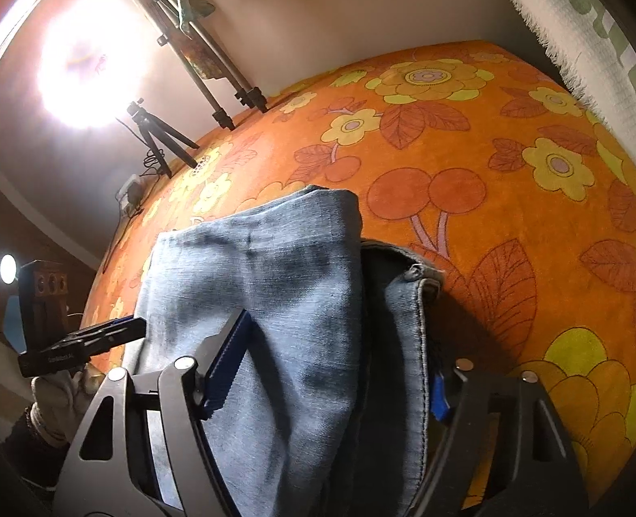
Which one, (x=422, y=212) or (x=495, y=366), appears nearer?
(x=495, y=366)

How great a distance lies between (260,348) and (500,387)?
9.1 cm

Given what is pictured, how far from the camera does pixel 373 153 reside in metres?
0.194

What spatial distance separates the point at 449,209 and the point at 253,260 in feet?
0.386

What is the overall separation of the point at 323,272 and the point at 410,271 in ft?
0.097

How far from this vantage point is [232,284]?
11.4 cm

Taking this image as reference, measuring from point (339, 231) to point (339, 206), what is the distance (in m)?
0.010

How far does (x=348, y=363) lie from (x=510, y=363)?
8.1cm

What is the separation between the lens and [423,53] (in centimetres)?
27.5

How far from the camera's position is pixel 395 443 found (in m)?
0.068

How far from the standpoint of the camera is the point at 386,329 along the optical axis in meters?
0.081

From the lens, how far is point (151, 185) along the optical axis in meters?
0.570

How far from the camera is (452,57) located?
23.7 centimetres

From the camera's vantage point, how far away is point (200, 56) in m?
0.312

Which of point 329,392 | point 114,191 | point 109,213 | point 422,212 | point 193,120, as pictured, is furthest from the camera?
point 109,213

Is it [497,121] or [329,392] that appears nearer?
[329,392]

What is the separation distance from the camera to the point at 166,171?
0.457 m

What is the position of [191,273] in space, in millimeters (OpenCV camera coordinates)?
(-75, 10, 135)

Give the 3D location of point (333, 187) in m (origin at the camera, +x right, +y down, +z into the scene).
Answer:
(0.012, -0.056, 0.193)

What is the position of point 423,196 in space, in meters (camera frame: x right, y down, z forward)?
(0.069, -0.040, 0.149)

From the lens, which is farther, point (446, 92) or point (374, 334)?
point (446, 92)

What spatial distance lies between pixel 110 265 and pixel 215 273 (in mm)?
569

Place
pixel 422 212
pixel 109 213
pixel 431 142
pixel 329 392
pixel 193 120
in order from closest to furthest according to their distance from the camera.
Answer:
pixel 329 392 → pixel 422 212 → pixel 431 142 → pixel 193 120 → pixel 109 213
